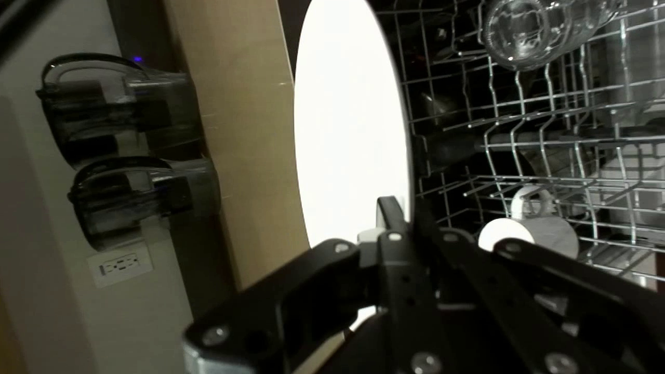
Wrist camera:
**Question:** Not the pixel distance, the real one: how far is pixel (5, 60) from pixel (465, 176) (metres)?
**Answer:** 0.911 metres

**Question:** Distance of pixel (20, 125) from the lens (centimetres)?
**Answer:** 77.9 centimetres

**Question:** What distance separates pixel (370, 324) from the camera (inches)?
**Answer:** 3.7 inches

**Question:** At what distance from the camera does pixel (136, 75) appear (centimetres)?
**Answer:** 71.9 centimetres

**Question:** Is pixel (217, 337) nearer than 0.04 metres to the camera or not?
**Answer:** no

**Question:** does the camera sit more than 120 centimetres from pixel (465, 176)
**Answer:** no

